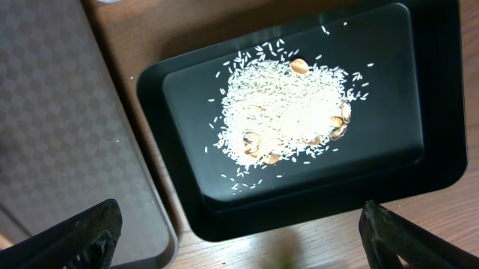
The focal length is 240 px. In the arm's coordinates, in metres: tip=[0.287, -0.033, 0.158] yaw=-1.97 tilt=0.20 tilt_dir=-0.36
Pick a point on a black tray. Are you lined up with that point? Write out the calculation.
Black tray: at (400, 160)
Going straight down, the gripper lands at: (239, 131)
Gap right in the image ≈ 0.175 m
Gap up in the image ≈ -0.031 m
Image right, in the arm's axes = (cos(yaw), sin(yaw)) = (cos(-1.97), sin(-1.97)) = (-0.389, -0.921)
Image up, in the arm's axes = (-sin(yaw), cos(yaw)) = (0.921, -0.389)
Move = gap right · image right + gap up · image up = 0.175 · (-0.389, -0.921) + (-0.031) · (0.921, -0.389) = (-0.097, -0.149) m
New position = tip + move = (0.287, -0.033) + (-0.097, -0.149) = (0.190, -0.182) m
Distance to move = √((-0.097)² + (-0.149)²) = 0.178 m
Lined up (within 0.02 m)? 0.178 ≥ 0.02, so no
